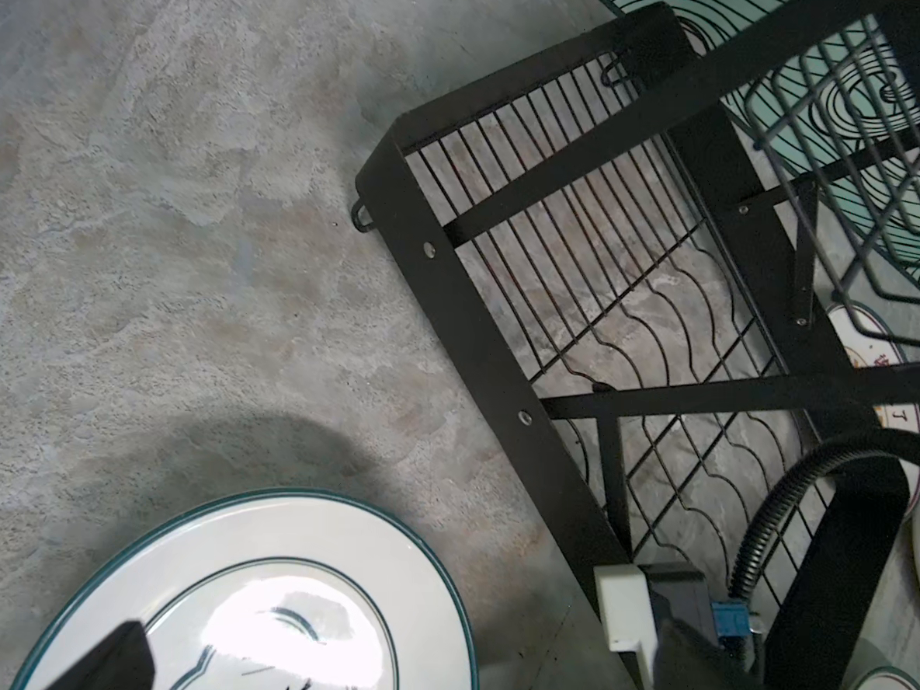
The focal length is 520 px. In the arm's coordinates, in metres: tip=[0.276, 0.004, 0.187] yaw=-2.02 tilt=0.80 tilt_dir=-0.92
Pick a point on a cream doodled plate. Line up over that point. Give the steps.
Cream doodled plate: pixel (296, 607)
Where the gripper would land: (252, 547)
Offset right in the picture ~ 0.023 m
Offset up in the picture ~ -0.027 m
Picture right, in the arm's axes = (cos(yaw), sin(yaw)) = (cos(-2.02), sin(-2.02)) = (-0.434, -0.901)
Picture up, in the arm's axes = (-sin(yaw), cos(yaw)) = (0.901, -0.434)
Move = offset right * picture right + offset up * picture up = 0.023 * (-0.434, -0.901) + (-0.027) * (0.901, -0.434) = (-0.034, -0.009) m
New position = tip + move = (0.276, 0.004) + (-0.034, -0.009) = (0.242, -0.005) m
Length of the move = sqrt((-0.034)**2 + (-0.009)**2) = 0.035 m
Lined up to begin with (within 0.02 m)? 0.035 >= 0.02, so no
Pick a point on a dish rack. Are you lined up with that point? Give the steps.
Dish rack: pixel (623, 208)
Where the gripper would land: (252, 547)
Offset right in the picture ~ 0.276 m
Offset up in the picture ~ 0.216 m
Picture right, in the arm's axes = (cos(yaw), sin(yaw)) = (cos(-2.02), sin(-2.02)) = (-0.434, -0.901)
Picture up, in the arm's axes = (-sin(yaw), cos(yaw)) = (0.901, -0.434)
Move = offset right * picture right + offset up * picture up = 0.276 * (-0.434, -0.901) + 0.216 * (0.901, -0.434) = (0.075, -0.342) m
New position = tip + move = (0.276, 0.004) + (0.075, -0.342) = (0.351, -0.338) m
Length of the move = sqrt(0.075**2 + (-0.342)**2) = 0.350 m
Lined up (within 0.02 m)? 0.350 >= 0.02, so no
